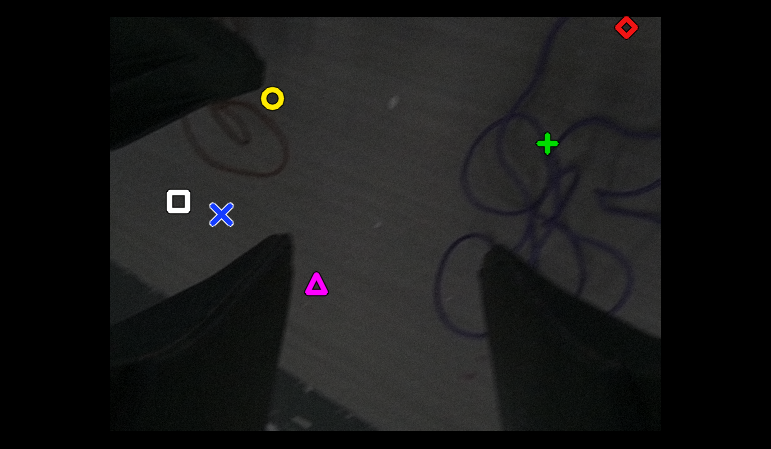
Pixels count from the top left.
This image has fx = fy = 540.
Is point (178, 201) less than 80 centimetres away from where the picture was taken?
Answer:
Yes
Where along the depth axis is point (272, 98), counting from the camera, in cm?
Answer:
26.9 centimetres
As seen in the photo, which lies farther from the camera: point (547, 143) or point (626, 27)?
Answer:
Point (547, 143)
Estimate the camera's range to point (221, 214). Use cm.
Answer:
32.0 centimetres
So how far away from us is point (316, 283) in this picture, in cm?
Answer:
30.1 centimetres
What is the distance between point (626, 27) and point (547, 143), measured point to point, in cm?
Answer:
5.1 centimetres
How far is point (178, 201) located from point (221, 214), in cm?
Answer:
3.7 centimetres
